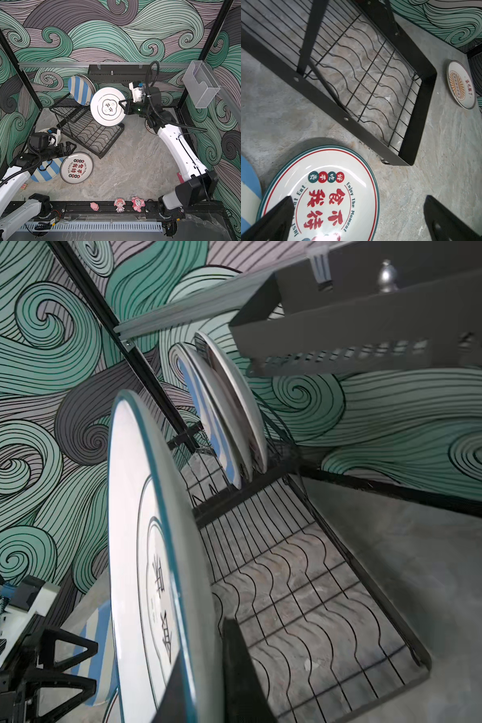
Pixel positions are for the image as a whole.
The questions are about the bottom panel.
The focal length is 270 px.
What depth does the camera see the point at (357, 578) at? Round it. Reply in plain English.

The estimated depth of the point at (357, 578) from the camera is 18 inches.

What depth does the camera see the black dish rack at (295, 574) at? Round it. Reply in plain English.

The estimated depth of the black dish rack at (295, 574) from the camera is 19 inches.

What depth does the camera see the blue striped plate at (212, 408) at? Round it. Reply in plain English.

The estimated depth of the blue striped plate at (212, 408) from the camera is 11 inches.

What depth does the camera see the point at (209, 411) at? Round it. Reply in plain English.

The estimated depth of the point at (209, 411) from the camera is 12 inches.

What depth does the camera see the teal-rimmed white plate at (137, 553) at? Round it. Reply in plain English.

The estimated depth of the teal-rimmed white plate at (137, 553) from the camera is 7 inches.

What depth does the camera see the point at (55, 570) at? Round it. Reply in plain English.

The estimated depth of the point at (55, 570) from the camera is 26 inches.

